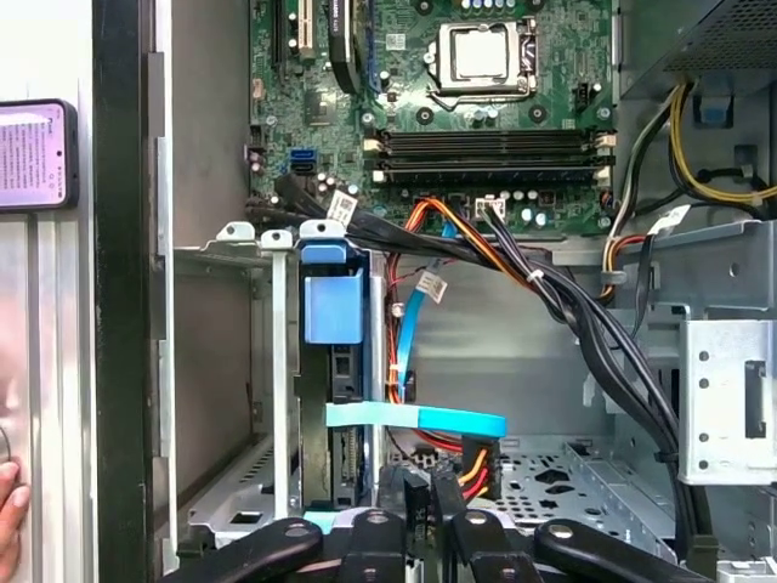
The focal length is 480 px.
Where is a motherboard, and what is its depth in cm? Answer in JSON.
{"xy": [474, 103], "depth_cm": 32.3}
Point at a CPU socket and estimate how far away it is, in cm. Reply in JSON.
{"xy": [476, 60], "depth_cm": 31.9}
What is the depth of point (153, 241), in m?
0.18
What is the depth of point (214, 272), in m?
0.28
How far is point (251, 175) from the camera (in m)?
0.33
